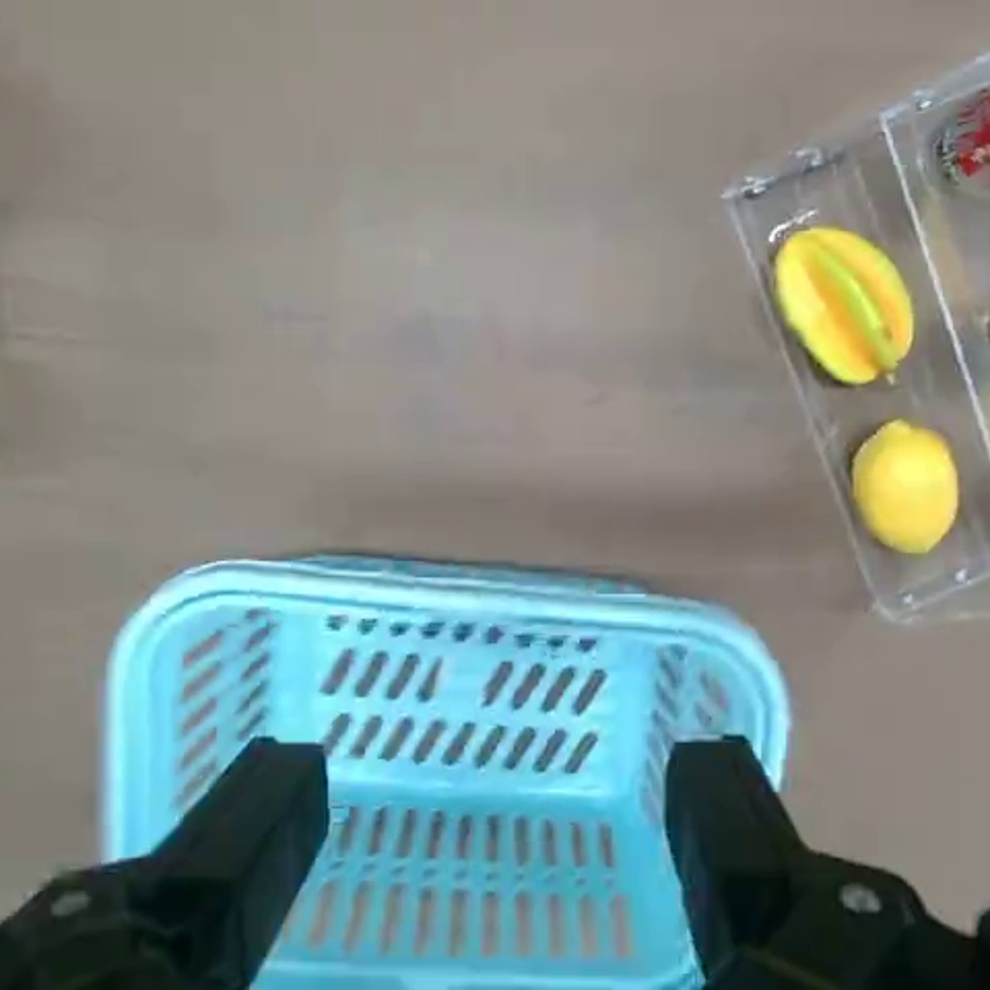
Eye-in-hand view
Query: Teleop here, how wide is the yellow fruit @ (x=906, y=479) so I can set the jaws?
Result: 64 mm
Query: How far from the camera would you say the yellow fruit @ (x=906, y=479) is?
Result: 497 mm
